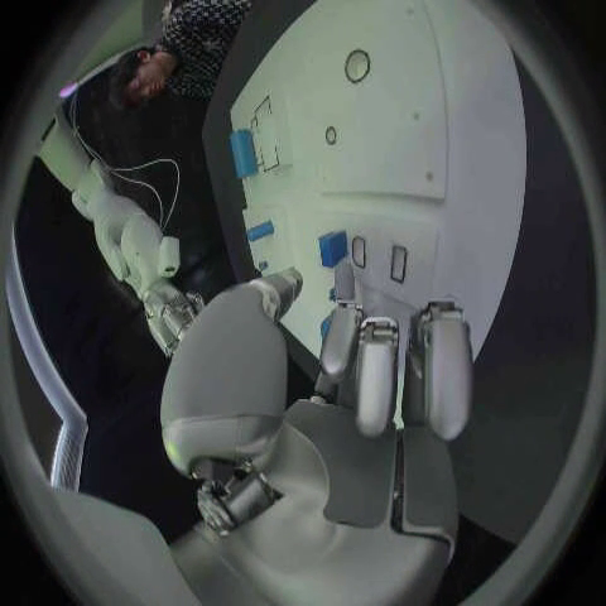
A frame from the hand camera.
[INFO] viewer distance to pixel [393, 149]: 8.6 cm
[INFO] pixel [302, 244] camera depth: 21.0 cm
[INFO] Distance (pixel [446, 272], pixel [302, 244]): 16.0 cm
[INFO] pixel [446, 272]-to-pixel [212, 143] depth gap: 27.0 cm
[INFO] pixel [258, 208] depth from viewpoint: 26.7 cm
[INFO] distance from pixel [258, 208] to pixel [331, 119]: 18.8 cm
[INFO] depth of pixel [331, 119]: 10.9 cm
